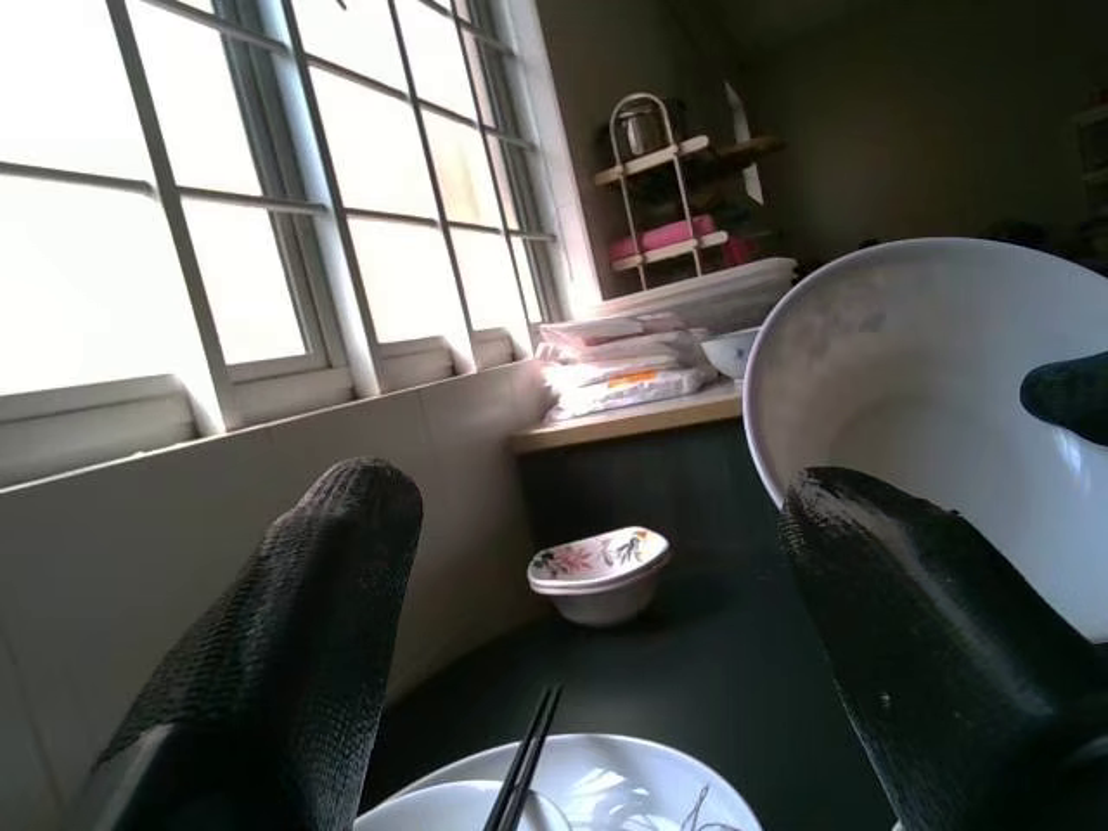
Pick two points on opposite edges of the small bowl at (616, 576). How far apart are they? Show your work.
Actual size ~ 10.8 cm
Opposite edges: (548, 595), (665, 563)
Size in the image = sqrt((665 - 548)**2 + (595 - 563)**2) = 121 px
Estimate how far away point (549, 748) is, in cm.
38.7
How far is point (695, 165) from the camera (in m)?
1.260
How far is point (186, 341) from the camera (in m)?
0.544
